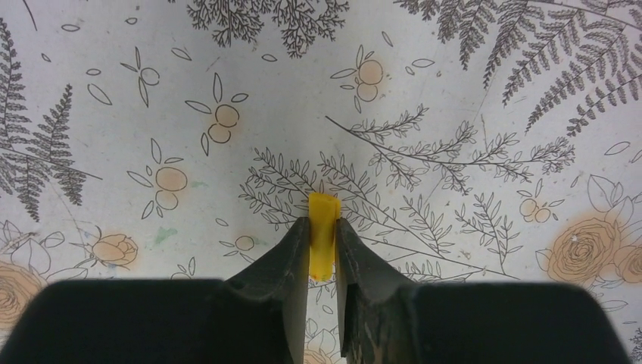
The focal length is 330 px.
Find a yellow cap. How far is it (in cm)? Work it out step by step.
Location: (323, 220)
Endpoints: (324, 193), (324, 281)
Span in the image = 281 - 193 = 88 px
Actual span ≈ 4.2 cm
Distance = focal length × actual span / span in the image = 330 × 4.2 / 88 = 15.8 cm
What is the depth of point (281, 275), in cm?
8.3
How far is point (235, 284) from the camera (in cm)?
7.6
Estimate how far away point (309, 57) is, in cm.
12.9
